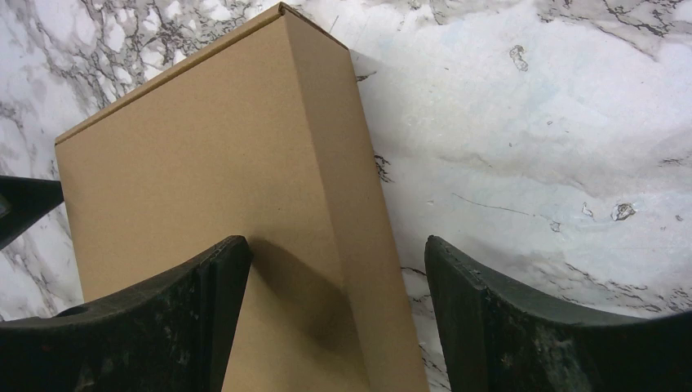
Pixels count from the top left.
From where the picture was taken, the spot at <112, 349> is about 0.064 metres away.
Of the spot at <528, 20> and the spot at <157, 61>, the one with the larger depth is the spot at <157, 61>.
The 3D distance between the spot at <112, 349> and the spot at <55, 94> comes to 0.369 metres.
